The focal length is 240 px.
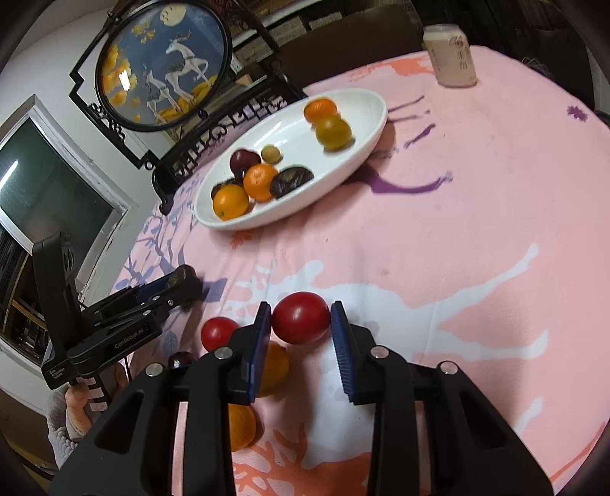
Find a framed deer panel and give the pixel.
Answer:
(164, 65)

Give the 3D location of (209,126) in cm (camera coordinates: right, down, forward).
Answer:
(-19.2, -25.4, 41.3)

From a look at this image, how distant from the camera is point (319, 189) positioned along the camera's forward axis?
0.17m

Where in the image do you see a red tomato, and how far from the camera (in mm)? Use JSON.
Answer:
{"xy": [301, 317], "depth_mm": 118}

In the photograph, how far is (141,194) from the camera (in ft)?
3.69

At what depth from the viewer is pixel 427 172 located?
160mm

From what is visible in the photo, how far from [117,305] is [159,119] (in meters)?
0.39

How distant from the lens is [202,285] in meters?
0.23

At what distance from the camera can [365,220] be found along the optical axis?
16.7 centimetres

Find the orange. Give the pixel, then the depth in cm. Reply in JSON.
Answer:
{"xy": [273, 368], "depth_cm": 11.4}

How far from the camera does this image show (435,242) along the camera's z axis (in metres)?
0.13

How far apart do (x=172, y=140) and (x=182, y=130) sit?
0.11 metres

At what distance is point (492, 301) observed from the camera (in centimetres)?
9.1

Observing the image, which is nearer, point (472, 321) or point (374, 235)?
point (472, 321)

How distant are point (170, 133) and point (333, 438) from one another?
5.537 feet

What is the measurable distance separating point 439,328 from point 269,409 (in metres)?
0.11

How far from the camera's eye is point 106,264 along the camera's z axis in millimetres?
958

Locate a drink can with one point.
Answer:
(454, 57)

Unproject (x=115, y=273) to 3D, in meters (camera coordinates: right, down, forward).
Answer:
(-1.031, 0.135, 0.988)

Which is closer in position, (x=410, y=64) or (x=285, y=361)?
(x=285, y=361)

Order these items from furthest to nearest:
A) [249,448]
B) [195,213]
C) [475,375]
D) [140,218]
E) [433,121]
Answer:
1. [140,218]
2. [195,213]
3. [433,121]
4. [249,448]
5. [475,375]
